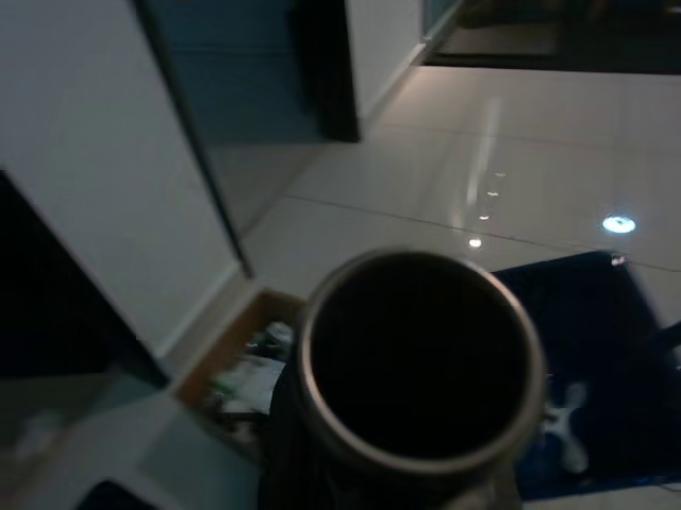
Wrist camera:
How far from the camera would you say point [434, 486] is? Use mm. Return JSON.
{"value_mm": 69}
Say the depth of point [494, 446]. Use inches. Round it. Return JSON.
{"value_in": 3}
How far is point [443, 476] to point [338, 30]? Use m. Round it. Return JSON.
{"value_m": 1.16}
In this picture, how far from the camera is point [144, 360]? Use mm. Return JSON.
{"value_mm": 761}
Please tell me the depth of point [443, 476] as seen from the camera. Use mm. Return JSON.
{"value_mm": 68}
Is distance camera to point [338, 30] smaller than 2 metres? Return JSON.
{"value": true}
